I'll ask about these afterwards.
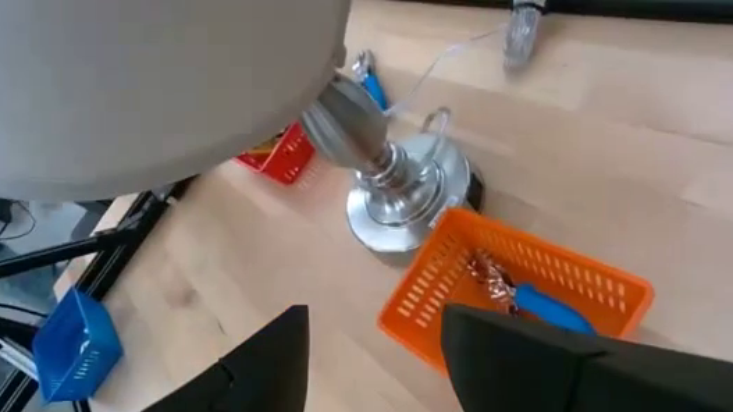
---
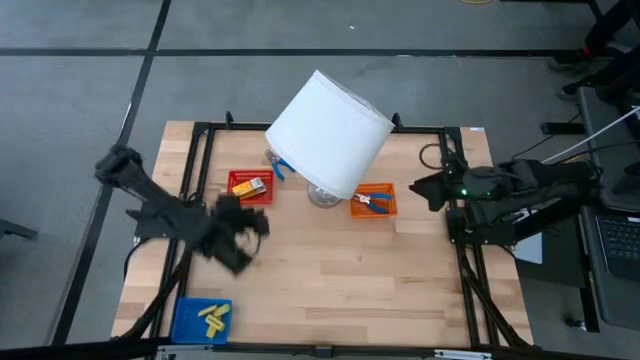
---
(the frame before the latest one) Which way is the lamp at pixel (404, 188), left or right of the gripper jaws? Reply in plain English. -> The lamp at pixel (404, 188) lies to the gripper's right.
